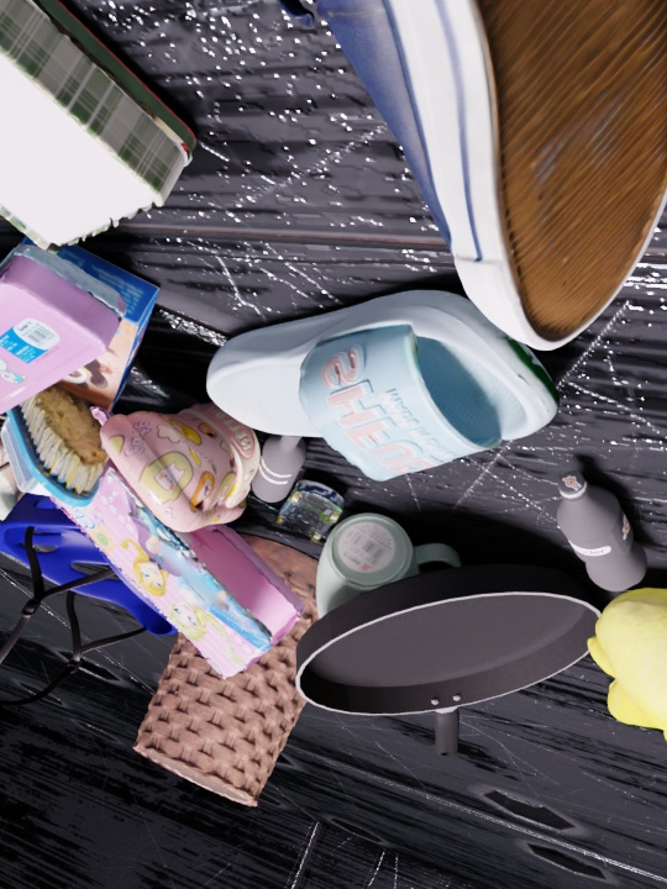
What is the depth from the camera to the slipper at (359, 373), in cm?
63.1
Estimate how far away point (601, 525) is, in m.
0.66
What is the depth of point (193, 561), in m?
0.82
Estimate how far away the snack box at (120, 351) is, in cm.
74.6
